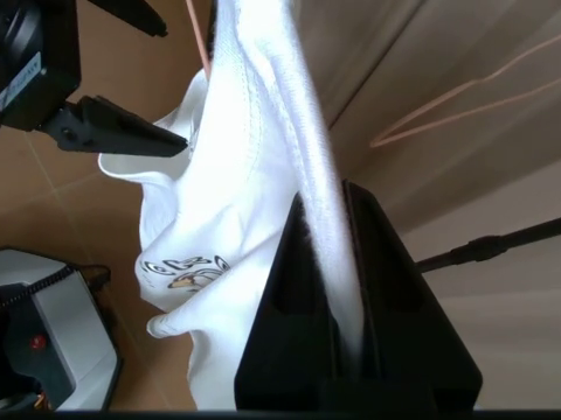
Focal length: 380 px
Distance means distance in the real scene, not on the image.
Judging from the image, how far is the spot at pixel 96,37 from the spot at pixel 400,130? 112.0cm
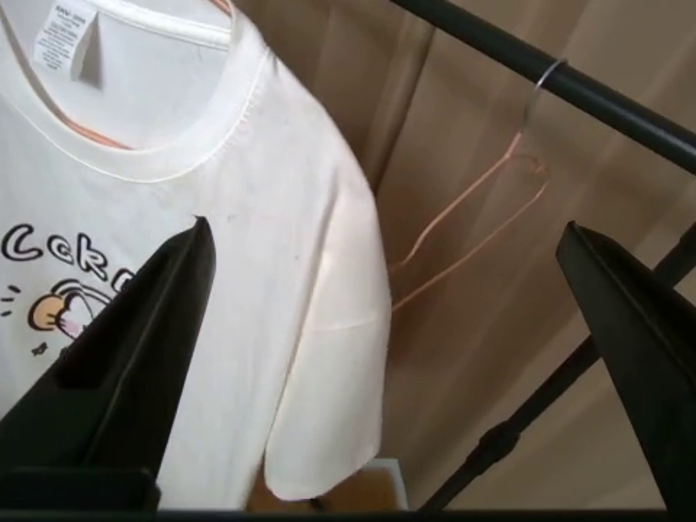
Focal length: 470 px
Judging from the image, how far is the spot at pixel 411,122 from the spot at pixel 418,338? 48.2cm
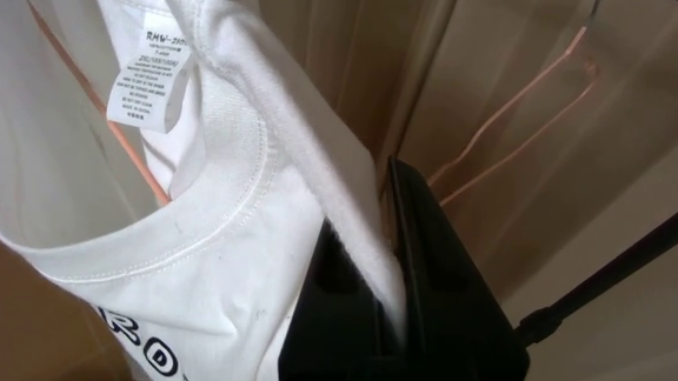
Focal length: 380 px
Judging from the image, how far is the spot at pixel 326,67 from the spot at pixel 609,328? 90.0cm
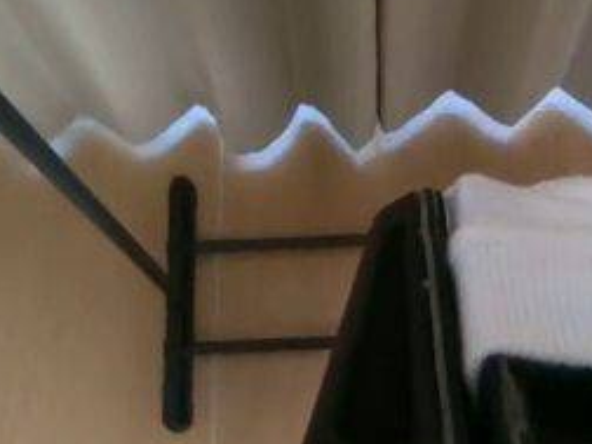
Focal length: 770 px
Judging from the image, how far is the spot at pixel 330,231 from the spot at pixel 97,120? 42.5cm
